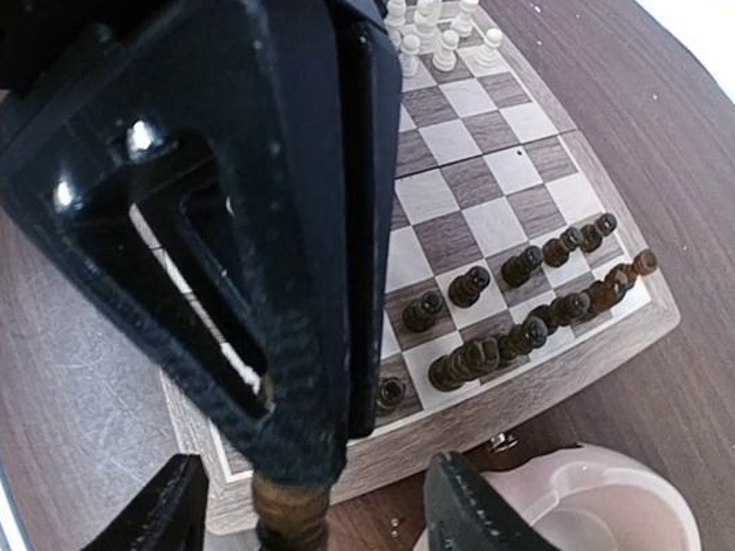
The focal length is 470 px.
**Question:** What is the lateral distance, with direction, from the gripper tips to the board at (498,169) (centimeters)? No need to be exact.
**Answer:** right: 11 cm

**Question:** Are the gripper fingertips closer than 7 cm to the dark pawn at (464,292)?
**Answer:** no

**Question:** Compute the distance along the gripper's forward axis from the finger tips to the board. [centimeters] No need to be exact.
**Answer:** 19 cm

